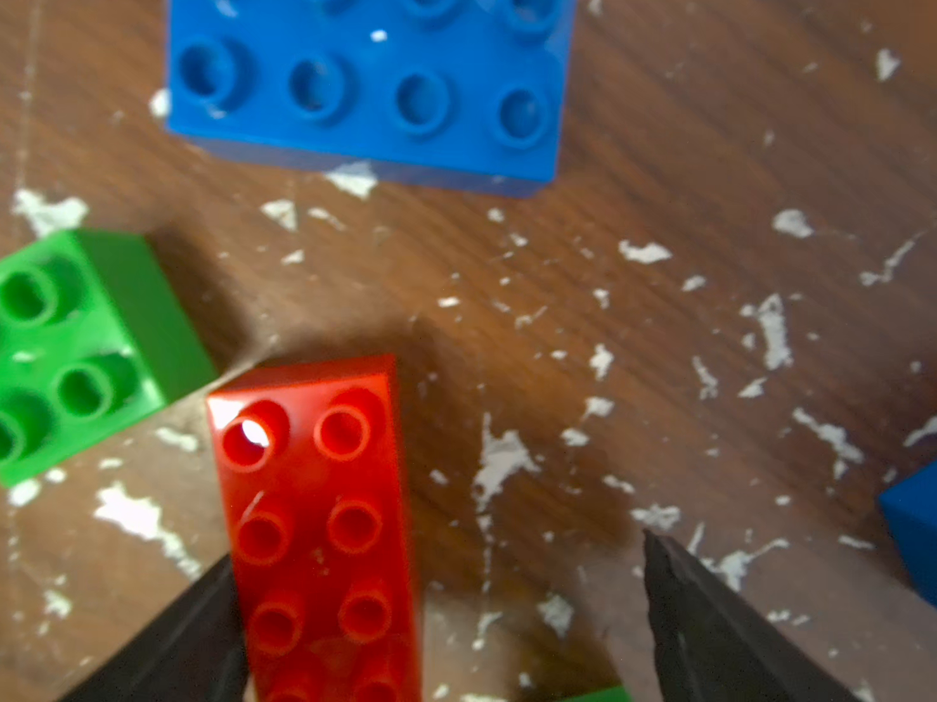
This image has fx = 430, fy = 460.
**Sorting detections by x descending, would the green square brick located at 44,350 come after or before an object sitting exactly at the image centre?**
After

**To shove the green square brick located at 44,350 toward the middle of the image, which side of it do you press on, right or left?**
Left

**After mirroring the image top-to-bottom, which would appear higher, the green square brick located at 44,350 or the long red brick located at 321,534?**
The long red brick

